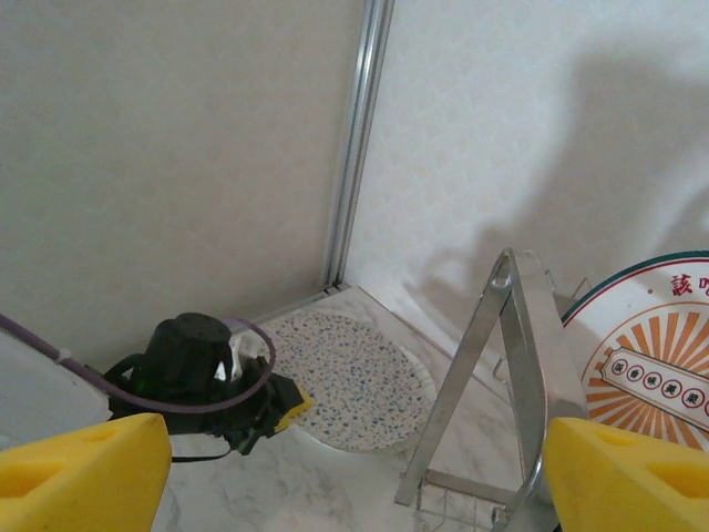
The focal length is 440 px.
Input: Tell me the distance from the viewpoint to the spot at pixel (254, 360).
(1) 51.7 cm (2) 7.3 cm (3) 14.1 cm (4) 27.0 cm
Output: (1) 51.7 cm
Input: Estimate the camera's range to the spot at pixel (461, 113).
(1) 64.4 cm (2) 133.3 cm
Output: (1) 64.4 cm
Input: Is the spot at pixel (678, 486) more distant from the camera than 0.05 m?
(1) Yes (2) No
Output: (1) Yes
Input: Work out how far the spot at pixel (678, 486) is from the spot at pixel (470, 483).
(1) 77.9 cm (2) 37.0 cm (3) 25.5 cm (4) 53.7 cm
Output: (4) 53.7 cm
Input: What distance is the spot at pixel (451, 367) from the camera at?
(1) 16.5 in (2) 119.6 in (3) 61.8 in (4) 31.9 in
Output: (1) 16.5 in
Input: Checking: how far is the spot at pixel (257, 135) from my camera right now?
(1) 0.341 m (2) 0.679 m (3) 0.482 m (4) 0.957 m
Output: (2) 0.679 m
